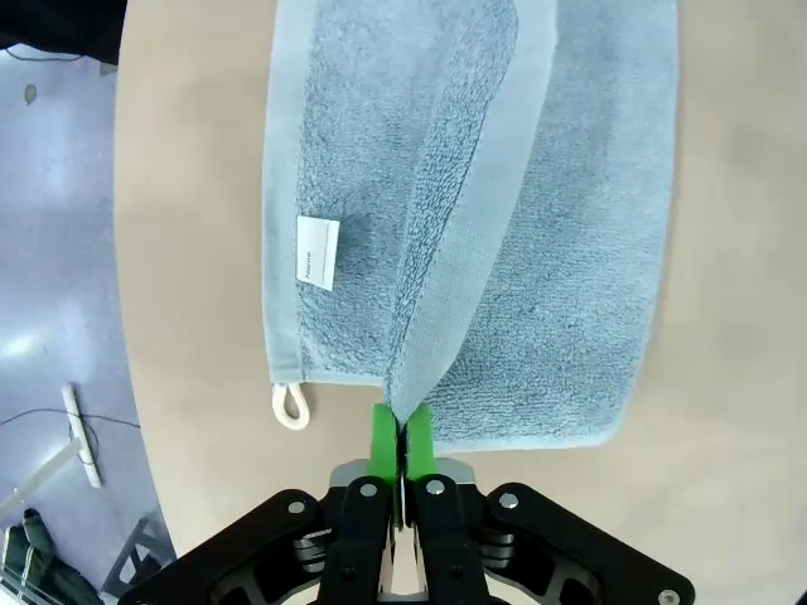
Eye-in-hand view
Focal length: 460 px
the small white tag length estimate (cm) = 3.1
